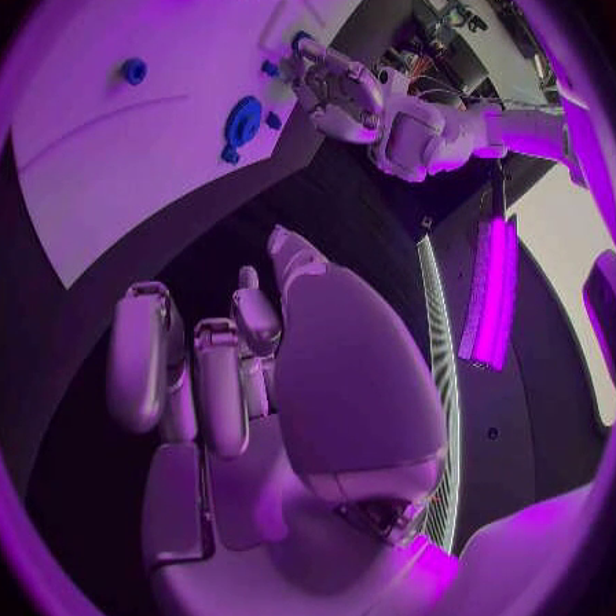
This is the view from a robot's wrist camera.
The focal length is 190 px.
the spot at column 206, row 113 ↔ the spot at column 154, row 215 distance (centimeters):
11.6
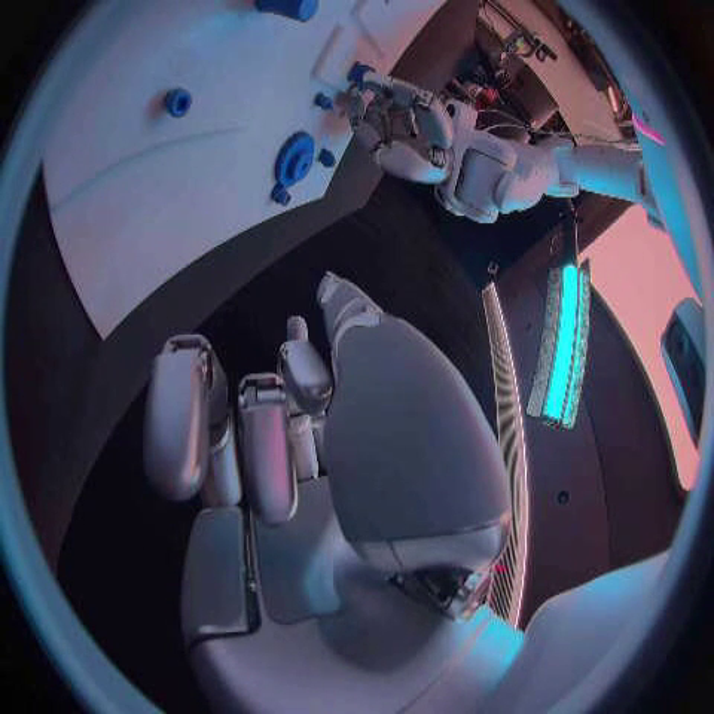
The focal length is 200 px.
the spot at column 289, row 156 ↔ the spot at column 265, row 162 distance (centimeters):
2.8
